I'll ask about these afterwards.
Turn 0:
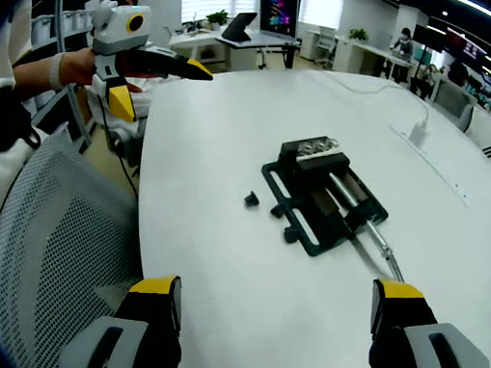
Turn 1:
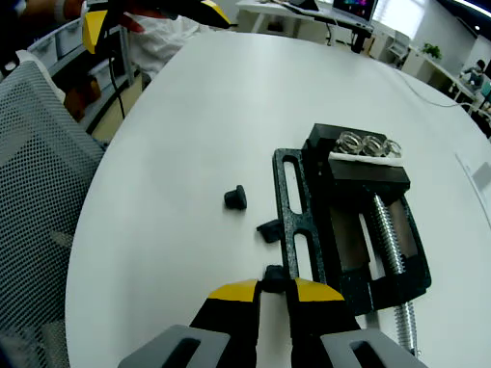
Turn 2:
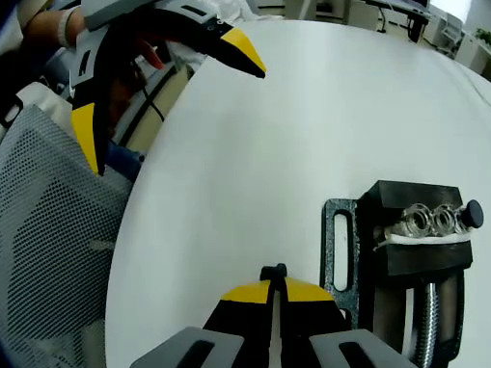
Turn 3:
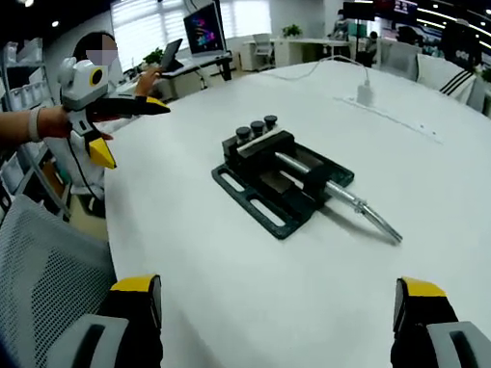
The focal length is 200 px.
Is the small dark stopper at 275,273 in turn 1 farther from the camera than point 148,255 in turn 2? no
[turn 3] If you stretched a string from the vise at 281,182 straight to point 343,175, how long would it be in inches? ~3.4 in
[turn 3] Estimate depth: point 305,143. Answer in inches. ~12.8 in
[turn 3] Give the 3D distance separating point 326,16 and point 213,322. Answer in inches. ~222.7 in
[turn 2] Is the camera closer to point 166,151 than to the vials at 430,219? no
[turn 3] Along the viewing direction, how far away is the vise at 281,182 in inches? ~9.0 in
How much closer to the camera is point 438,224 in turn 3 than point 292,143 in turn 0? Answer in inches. 4.6 in
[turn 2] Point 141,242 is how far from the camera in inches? ~6.4 in
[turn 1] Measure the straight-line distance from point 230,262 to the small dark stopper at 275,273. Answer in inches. ~1.3 in
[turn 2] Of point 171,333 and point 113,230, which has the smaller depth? point 171,333
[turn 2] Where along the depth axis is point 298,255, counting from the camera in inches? ~5.4 in
